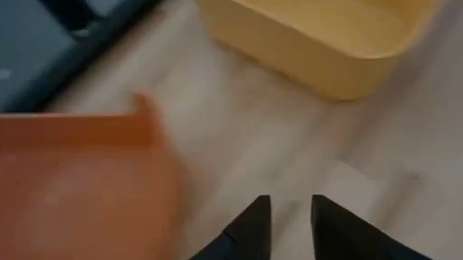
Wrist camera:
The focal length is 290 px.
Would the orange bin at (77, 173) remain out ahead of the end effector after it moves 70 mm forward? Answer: yes
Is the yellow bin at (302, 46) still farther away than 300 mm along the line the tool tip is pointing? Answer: no
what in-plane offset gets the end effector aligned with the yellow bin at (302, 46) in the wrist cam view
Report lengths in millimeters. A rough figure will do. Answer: 19 mm right; 60 mm up
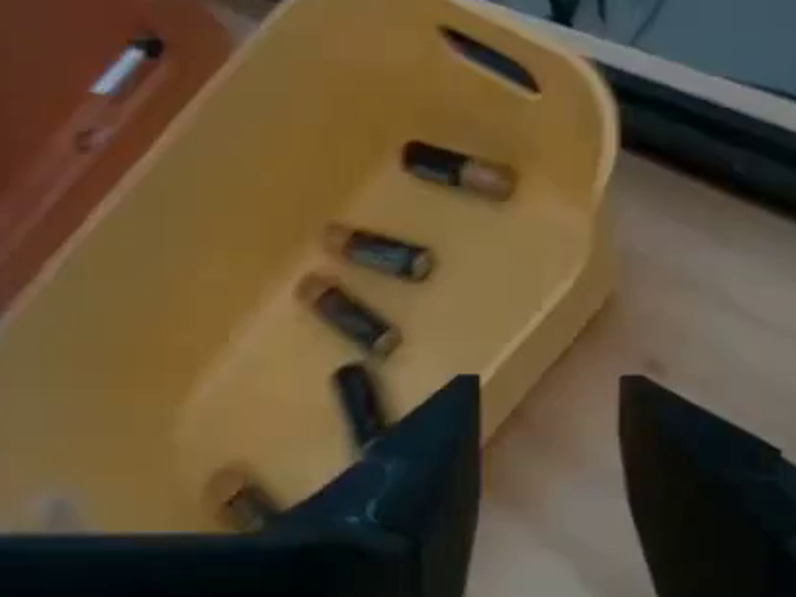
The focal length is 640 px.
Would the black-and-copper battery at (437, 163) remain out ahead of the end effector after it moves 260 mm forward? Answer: no
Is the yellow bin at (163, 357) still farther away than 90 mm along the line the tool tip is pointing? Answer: yes
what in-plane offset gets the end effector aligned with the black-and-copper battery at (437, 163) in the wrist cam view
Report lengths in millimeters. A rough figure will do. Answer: 29 mm left; 16 mm up
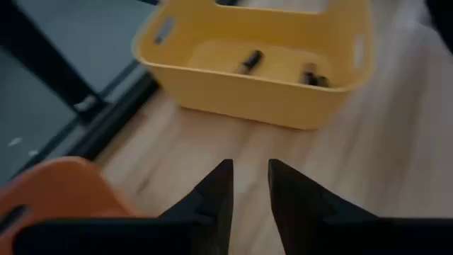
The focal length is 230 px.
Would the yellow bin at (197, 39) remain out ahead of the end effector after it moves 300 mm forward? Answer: no
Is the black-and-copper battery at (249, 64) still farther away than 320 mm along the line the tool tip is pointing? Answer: no
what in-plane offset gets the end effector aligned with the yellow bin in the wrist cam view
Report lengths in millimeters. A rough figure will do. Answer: 52 mm left; 64 mm up
